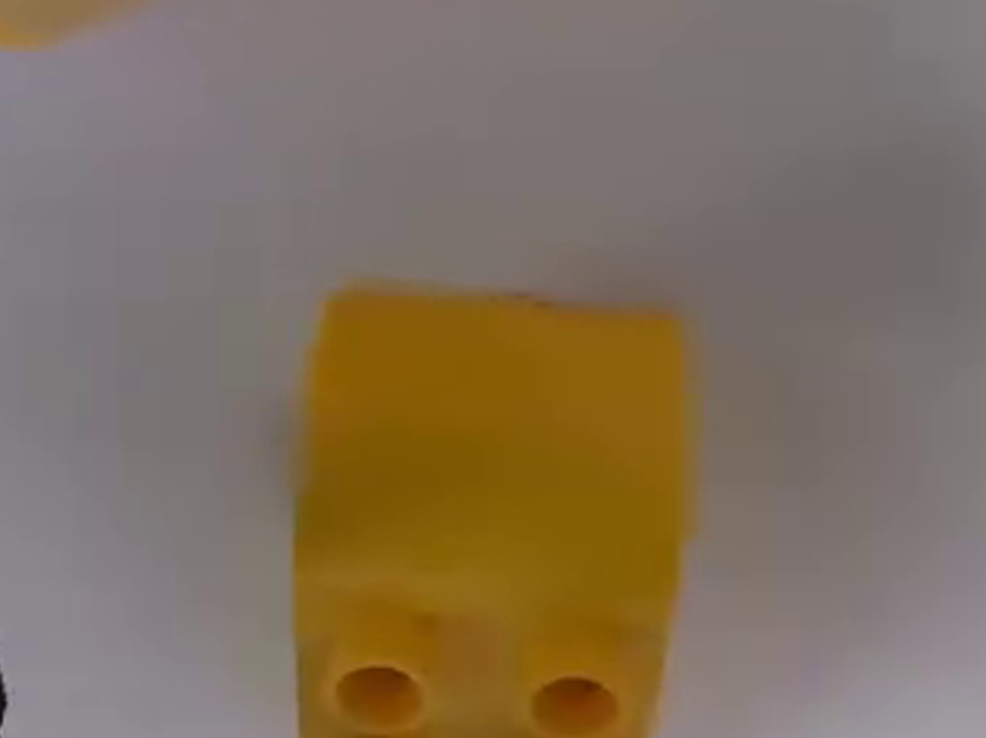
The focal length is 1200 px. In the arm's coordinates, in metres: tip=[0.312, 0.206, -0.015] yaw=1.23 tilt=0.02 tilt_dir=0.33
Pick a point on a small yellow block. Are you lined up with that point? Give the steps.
Small yellow block: at (489, 535)
Going straight down, the gripper lands at: (567, 650)
Offset right in the image ≈ -0.005 m
Offset up in the image ≈ 0.011 m
Image right, in the arm's axes = (cos(yaw), sin(yaw)) = (cos(1.23), sin(1.23)) = (0.334, 0.942)
Image up, in the arm's axes = (-sin(yaw), cos(yaw)) = (-0.942, 0.334)
Move = offset right · image right + offset up · image up = -0.005 · (0.334, 0.942) + 0.011 · (-0.942, 0.334) = (-0.012, -0.001) m
Target = tip + move = (0.312, 0.206) + (-0.012, -0.001) = (0.300, 0.205) m
Distance to move = √((-0.012)² + (-0.001)²) = 0.012 m
Lined up (within 0.02 m)? 0.012 < 0.02, so yes
